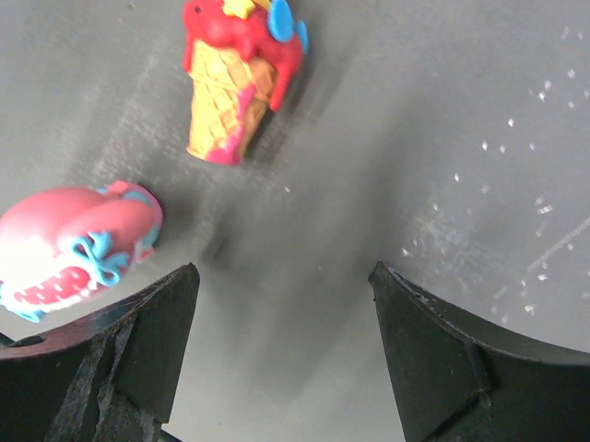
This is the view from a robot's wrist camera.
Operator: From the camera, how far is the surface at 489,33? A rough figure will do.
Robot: Roughly 5 in
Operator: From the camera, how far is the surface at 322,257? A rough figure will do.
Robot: Roughly 6 in
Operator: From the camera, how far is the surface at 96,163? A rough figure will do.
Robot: Roughly 6 in
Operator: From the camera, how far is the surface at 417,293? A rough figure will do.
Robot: Roughly 4 in
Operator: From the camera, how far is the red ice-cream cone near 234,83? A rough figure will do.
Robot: Roughly 5 in
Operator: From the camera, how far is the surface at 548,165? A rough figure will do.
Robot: Roughly 6 in
